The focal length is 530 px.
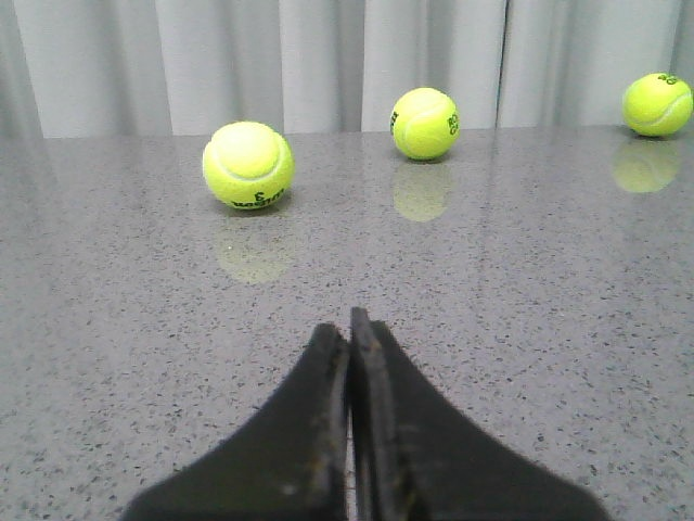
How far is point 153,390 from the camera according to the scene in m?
0.24

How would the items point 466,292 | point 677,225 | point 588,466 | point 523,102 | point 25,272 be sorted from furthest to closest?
point 523,102, point 677,225, point 25,272, point 466,292, point 588,466

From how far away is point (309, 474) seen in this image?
0.06 metres

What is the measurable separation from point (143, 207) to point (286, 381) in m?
0.39

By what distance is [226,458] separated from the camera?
0.221ft

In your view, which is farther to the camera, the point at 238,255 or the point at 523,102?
the point at 523,102

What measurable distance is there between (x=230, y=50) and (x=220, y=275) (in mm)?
390

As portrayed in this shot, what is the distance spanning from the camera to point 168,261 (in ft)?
1.16

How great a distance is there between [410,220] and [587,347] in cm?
17.4

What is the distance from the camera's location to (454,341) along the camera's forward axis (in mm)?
260

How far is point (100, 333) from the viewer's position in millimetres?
278

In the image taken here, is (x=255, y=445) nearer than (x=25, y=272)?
Yes

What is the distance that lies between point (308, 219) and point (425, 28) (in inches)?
12.98

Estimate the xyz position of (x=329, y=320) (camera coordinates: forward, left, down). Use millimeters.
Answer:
(280, 10, 44)

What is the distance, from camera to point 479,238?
368 millimetres

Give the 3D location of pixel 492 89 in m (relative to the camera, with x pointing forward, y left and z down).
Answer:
(0.642, -0.174, -0.176)

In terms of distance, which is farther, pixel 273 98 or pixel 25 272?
pixel 273 98

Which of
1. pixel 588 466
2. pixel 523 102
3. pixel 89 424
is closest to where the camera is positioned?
pixel 588 466

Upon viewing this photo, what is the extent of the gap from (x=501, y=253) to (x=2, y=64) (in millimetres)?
622

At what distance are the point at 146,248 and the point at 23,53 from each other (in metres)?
0.41

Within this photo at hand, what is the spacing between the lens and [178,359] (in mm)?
256

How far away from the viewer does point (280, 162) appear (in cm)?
40.8

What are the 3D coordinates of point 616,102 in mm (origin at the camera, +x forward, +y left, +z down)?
(655, -328, -163)
